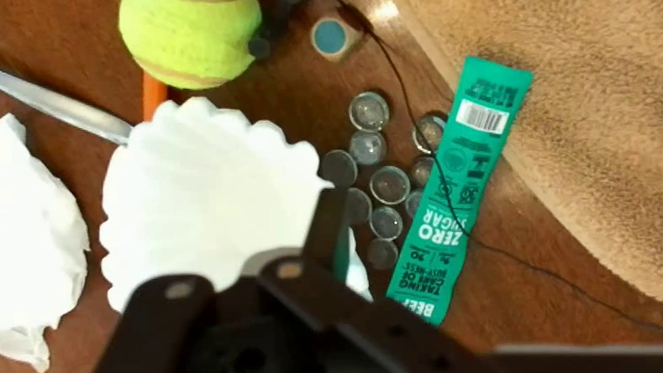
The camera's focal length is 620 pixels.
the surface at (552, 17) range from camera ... 263 mm.
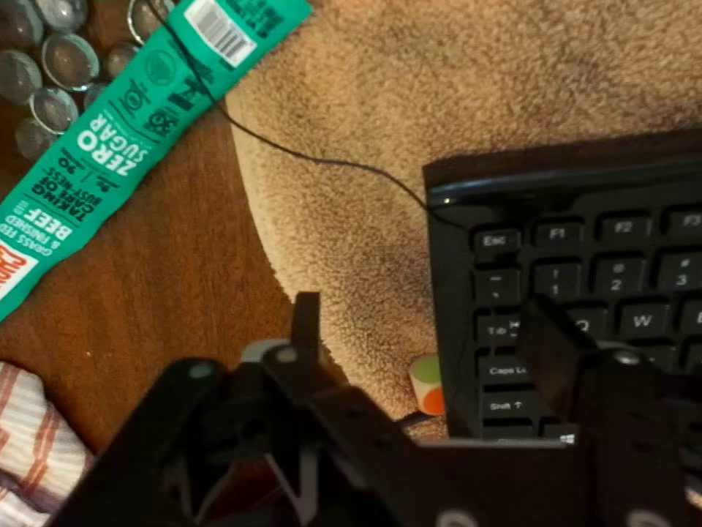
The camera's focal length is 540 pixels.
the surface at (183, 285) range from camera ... 241 mm.
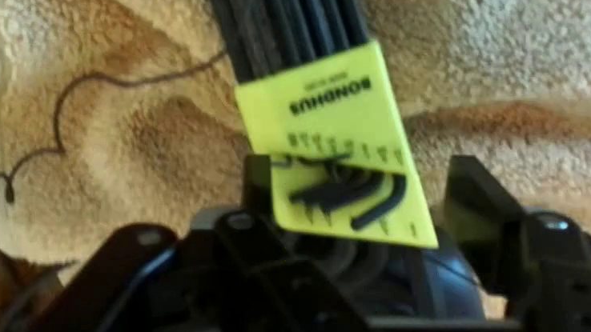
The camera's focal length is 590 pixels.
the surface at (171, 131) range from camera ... 197 mm.
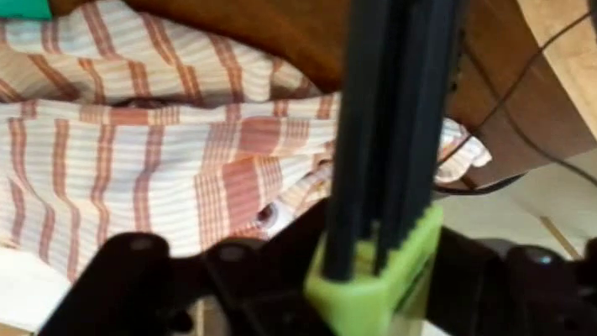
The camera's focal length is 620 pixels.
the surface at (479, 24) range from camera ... 335 mm.
